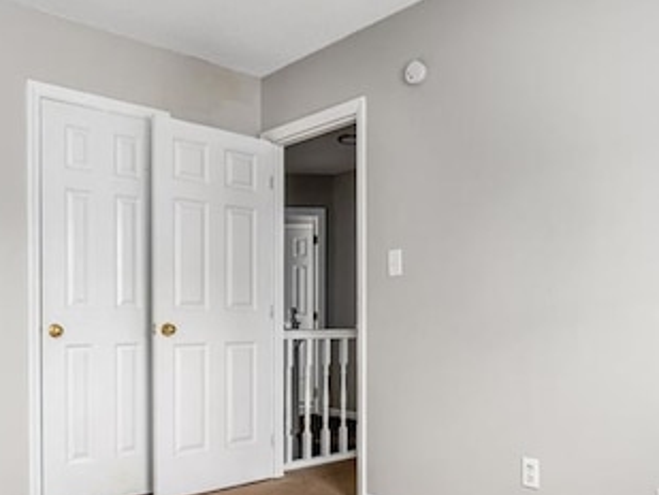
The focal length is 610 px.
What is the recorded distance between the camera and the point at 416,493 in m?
2.74

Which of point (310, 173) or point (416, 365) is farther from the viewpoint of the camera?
point (310, 173)

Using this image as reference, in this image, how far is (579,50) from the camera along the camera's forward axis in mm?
2377

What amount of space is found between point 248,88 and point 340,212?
2.54m

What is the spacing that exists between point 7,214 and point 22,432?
1.02 meters

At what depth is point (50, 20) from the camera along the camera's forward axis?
311 centimetres

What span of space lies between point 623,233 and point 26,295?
2.57 meters

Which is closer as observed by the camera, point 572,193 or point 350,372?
point 572,193

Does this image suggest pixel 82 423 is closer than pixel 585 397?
No

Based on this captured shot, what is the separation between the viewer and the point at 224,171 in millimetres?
3534

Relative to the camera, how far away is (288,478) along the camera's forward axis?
3.54m

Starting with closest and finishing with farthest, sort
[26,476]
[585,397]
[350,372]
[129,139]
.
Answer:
[585,397] → [26,476] → [129,139] → [350,372]

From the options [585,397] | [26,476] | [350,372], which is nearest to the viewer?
[585,397]

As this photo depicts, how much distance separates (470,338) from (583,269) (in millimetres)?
560

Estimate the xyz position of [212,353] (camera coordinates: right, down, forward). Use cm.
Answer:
(-65, 60, 335)

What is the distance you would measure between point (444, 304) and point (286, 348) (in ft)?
4.68

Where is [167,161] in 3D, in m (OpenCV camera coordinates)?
(-0.85, -0.44, 3.28)

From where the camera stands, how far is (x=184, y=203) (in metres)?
3.35

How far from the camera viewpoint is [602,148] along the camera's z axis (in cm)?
227

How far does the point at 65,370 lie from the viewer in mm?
2948

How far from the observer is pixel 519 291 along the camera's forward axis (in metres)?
2.45

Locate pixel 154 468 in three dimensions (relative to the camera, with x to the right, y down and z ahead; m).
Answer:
(-0.91, 1.16, 3.07)

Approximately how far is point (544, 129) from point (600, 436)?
117 centimetres
